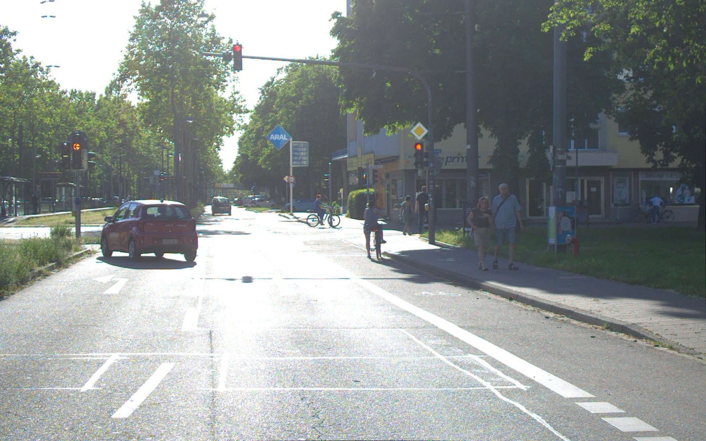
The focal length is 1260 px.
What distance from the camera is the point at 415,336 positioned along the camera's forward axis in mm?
13954

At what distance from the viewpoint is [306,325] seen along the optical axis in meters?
15.0

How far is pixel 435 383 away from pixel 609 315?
19.4 feet

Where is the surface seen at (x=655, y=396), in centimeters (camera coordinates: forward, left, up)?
(964, -233, -137)

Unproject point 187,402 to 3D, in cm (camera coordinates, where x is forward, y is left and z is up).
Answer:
(905, 117, -133)

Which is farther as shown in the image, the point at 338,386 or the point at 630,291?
the point at 630,291

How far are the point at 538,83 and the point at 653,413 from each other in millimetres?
30802

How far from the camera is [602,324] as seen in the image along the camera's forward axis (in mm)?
15705

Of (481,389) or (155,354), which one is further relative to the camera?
(155,354)

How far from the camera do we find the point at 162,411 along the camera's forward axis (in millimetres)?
8652

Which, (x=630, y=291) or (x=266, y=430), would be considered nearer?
(x=266, y=430)

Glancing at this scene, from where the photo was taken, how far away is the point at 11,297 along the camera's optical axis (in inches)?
741

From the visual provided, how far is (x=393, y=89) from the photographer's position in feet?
134

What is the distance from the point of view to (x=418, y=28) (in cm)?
4150

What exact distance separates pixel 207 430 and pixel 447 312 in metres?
9.31

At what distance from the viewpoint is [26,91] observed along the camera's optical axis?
7483cm

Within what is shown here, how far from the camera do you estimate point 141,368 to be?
438 inches

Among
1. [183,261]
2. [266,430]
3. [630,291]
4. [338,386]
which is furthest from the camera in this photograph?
[183,261]

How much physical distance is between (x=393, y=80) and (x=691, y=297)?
78.2 feet

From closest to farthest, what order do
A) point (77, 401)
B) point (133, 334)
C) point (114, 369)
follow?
point (77, 401) < point (114, 369) < point (133, 334)

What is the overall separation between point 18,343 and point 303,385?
4063mm

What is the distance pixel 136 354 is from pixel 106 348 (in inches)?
24.6

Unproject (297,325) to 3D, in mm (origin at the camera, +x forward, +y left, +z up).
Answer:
(14994, 631, -1295)
